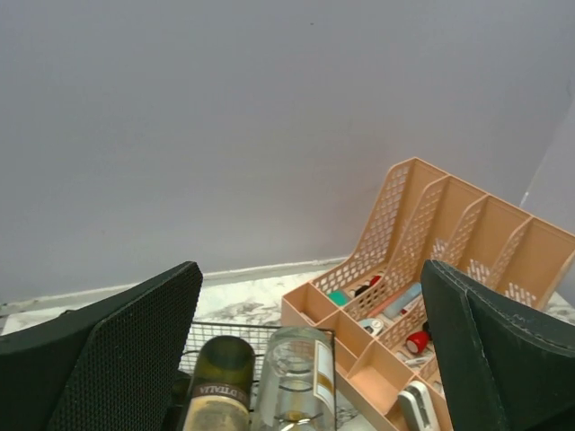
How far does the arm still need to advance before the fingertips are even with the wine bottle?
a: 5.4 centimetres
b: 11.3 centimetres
a
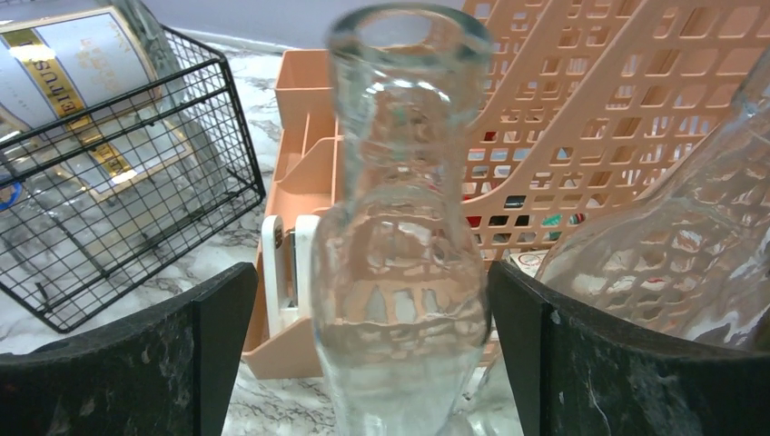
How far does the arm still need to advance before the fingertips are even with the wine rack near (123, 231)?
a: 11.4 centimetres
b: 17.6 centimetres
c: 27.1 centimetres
a
